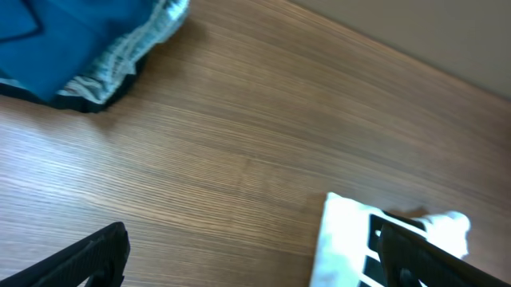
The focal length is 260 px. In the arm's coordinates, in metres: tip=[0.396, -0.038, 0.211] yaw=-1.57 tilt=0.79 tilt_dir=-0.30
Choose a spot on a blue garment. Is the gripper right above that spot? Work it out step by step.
Blue garment: at (57, 32)
Going straight down, the gripper lands at: (197, 224)
Offset right in the image ~ -0.135 m
Offset up in the image ~ 0.153 m
Image right, in the arm's axes = (cos(yaw), sin(yaw)) = (cos(-1.57), sin(-1.57)) = (0.001, -1.000)
Image up, in the arm's axes = (-sin(yaw), cos(yaw)) = (1.000, 0.001)
Move = offset right * image right + offset up * image up = -0.135 * (0.001, -1.000) + 0.153 * (1.000, 0.001) = (0.153, 0.135) m
Target = tip + move = (0.396, -0.038) + (0.153, 0.135) = (0.549, 0.097) m
Length of the move = sqrt(0.153**2 + 0.135**2) = 0.204 m
Lined up (within 0.02 m)? 0.204 >= 0.02, so no
